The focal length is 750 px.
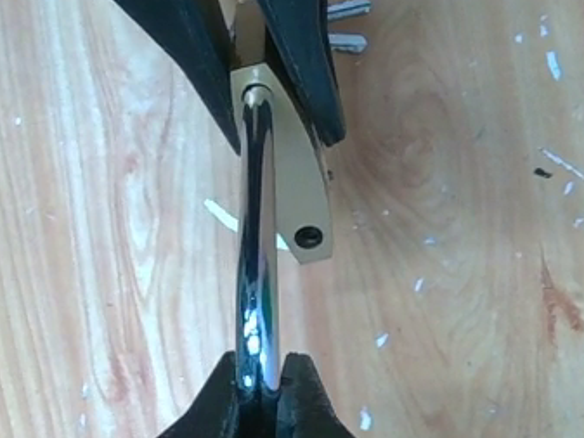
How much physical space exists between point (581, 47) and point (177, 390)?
6.56 inches

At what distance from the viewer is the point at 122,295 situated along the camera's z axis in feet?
0.803

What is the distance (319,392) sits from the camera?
118 millimetres

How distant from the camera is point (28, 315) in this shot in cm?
24.8

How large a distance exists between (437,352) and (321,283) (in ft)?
0.140

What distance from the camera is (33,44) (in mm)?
251

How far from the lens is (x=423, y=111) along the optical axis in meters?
0.236

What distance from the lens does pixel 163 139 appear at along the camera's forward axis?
245 millimetres

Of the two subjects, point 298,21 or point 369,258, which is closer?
point 298,21

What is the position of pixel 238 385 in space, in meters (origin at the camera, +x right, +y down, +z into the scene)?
(-0.009, 0.027, 0.121)

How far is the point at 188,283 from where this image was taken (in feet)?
0.795

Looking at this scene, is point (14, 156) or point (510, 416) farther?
point (14, 156)

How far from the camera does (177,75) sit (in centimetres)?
24.5

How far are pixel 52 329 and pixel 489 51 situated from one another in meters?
0.167

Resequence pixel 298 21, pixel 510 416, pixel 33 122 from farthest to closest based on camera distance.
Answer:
pixel 33 122 > pixel 510 416 > pixel 298 21

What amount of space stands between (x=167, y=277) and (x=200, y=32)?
103mm

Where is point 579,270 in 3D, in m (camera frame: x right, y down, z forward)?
(0.089, 0.016, 0.228)

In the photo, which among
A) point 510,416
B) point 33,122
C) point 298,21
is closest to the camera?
point 298,21

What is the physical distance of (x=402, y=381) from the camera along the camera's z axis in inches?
9.19

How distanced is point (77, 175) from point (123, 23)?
5.2 cm

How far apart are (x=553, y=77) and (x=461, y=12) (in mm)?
35

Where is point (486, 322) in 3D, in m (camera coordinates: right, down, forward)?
(0.061, 0.033, 0.231)
